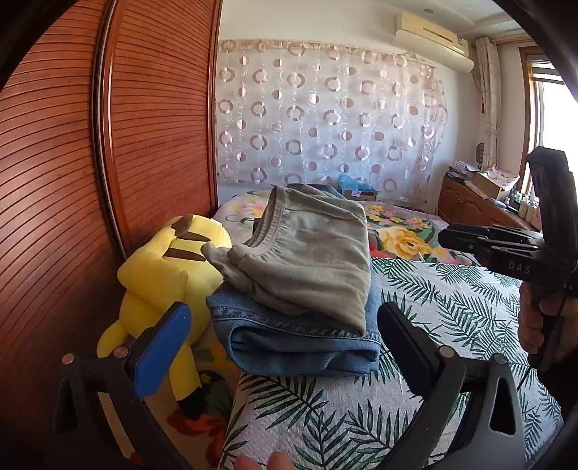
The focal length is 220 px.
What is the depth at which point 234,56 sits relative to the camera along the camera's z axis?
1.41 meters

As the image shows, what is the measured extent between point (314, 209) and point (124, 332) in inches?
18.80

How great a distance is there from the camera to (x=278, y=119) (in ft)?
5.57

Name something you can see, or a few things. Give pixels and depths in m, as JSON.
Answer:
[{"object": "yellow plush toy", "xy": [163, 282], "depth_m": 0.374}, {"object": "circle-print curtain", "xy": [325, 116], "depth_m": 1.643}, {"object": "wooden cabinet", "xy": [473, 206], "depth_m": 1.320}, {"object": "leaf-print bedcover", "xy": [434, 307], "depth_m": 0.289}, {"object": "slatted wooden wardrobe", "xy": [108, 145], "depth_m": 0.384}]

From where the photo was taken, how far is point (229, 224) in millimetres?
902

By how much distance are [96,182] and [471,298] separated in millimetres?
860

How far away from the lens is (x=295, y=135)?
1.75m

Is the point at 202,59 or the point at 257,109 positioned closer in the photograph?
the point at 202,59

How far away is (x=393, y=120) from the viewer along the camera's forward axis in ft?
5.12

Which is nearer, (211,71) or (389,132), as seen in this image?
(211,71)

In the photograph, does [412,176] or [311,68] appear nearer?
[311,68]

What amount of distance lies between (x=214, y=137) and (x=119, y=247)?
2.503ft

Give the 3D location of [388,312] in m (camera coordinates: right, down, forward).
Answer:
(0.048, 0.031, 0.091)

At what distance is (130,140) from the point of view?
1.528 feet

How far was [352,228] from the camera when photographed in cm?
27.1

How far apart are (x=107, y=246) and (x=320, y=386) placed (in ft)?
1.94

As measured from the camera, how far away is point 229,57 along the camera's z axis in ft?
4.66

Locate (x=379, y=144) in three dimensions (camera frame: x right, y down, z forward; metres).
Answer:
(0.841, -0.874, 1.701)
